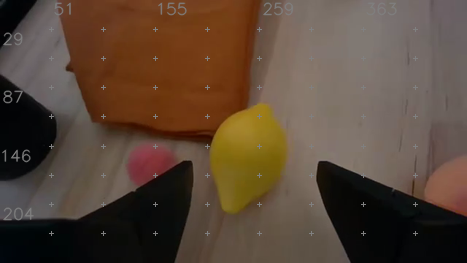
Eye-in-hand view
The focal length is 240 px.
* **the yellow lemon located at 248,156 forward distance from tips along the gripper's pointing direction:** 1cm.
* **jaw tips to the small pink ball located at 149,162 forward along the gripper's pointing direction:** 3cm.
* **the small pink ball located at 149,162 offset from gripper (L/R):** 6cm to the left.
